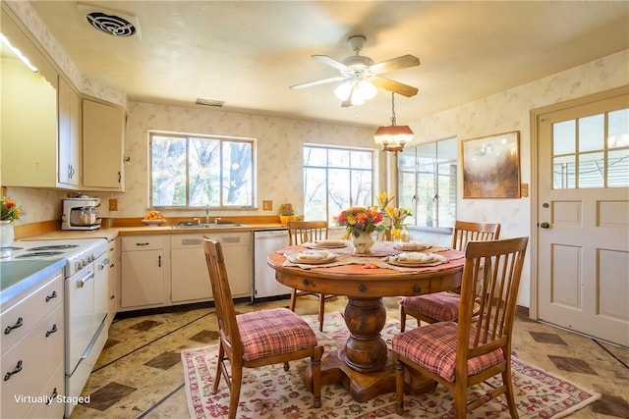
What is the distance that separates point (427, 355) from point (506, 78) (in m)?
2.88

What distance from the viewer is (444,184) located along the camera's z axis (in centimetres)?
442

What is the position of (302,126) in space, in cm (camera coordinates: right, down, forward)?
(-18, -122, 466)

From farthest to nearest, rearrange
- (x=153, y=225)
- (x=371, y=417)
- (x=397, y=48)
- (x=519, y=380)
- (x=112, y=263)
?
(x=153, y=225) > (x=112, y=263) > (x=397, y=48) > (x=519, y=380) > (x=371, y=417)

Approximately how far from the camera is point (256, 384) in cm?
208

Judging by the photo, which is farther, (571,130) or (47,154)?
(571,130)

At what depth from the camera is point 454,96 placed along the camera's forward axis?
3.67 metres

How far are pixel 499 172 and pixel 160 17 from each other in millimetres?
3492

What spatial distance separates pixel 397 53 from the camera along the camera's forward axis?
259cm

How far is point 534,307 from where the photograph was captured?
3189 mm

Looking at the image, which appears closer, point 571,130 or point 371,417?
point 371,417

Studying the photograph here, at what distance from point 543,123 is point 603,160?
0.65 meters

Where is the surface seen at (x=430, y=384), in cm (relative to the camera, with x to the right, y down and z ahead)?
(71, 107, 195)

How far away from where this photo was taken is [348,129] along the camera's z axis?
502 cm

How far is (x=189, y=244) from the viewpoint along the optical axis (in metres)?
3.51

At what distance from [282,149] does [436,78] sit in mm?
2213

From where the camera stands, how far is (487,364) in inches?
59.7

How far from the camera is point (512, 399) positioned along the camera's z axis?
1.60m

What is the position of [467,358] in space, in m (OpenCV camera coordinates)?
(0.68, 0.67, 1.42)

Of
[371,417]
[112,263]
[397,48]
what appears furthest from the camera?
[112,263]

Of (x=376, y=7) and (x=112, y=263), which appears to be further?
(x=112, y=263)

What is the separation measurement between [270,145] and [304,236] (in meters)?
1.76

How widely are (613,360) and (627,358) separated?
0.42 feet
